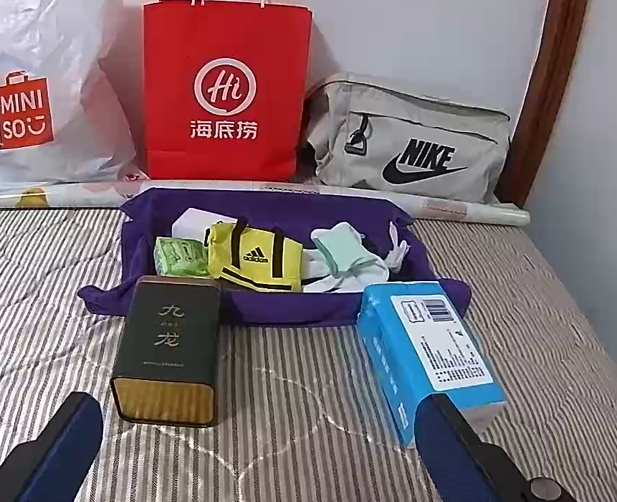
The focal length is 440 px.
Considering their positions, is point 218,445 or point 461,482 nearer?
point 461,482

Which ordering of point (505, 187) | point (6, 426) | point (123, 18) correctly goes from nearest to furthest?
point (6, 426), point (123, 18), point (505, 187)

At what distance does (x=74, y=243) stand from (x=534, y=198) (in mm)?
856

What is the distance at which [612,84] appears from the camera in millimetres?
604

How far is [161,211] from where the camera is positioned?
53.7 centimetres

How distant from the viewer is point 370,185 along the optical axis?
0.667m

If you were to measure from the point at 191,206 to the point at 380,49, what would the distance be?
1.394 feet

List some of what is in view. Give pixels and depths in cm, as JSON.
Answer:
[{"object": "dark tea tin", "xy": [168, 348], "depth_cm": 32.0}, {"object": "pack", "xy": [431, 354], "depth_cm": 36.7}]

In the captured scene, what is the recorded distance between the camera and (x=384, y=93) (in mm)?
636

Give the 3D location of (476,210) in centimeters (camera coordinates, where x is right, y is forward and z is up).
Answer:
(27.8, 68.8, 6.8)

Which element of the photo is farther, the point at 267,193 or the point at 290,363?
the point at 267,193

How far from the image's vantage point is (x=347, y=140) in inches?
25.73

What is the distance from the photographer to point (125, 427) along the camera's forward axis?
320 millimetres

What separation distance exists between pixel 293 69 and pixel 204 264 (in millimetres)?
312

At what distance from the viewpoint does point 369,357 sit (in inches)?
17.13

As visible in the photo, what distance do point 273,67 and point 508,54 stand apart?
0.487 m

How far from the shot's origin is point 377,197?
64.3cm

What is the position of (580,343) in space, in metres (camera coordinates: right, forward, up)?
(0.375, 0.511, -0.118)
